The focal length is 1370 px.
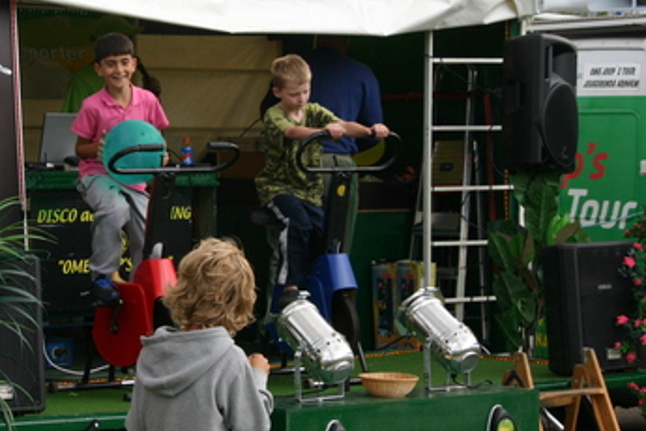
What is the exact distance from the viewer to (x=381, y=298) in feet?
30.1

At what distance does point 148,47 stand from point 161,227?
3.32 meters

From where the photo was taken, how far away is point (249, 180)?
9.19m

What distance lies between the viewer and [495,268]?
28.8ft

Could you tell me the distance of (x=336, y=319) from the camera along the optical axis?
280 inches

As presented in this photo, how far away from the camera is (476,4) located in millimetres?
7920

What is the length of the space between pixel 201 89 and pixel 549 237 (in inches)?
128

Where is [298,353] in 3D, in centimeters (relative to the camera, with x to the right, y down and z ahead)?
(-10, 55, 553)

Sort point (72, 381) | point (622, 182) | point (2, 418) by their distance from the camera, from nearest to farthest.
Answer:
point (2, 418), point (72, 381), point (622, 182)

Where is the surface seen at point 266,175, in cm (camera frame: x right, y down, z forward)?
(-30, -21, 732)

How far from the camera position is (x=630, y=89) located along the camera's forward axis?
344 inches

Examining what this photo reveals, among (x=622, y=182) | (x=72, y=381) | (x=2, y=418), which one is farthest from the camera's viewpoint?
(x=622, y=182)

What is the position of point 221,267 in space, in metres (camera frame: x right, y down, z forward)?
(-0.30, 0.15, 4.02)

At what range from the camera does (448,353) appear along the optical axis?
588cm

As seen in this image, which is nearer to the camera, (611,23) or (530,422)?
(530,422)

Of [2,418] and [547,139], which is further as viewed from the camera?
[547,139]

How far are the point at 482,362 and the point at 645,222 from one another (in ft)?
4.55

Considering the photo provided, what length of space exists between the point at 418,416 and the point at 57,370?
96.9 inches

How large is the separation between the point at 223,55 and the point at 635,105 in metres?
2.95

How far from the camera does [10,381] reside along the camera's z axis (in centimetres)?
576

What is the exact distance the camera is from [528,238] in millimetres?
7569

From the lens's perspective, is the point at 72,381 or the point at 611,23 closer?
the point at 72,381

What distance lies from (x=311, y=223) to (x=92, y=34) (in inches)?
106
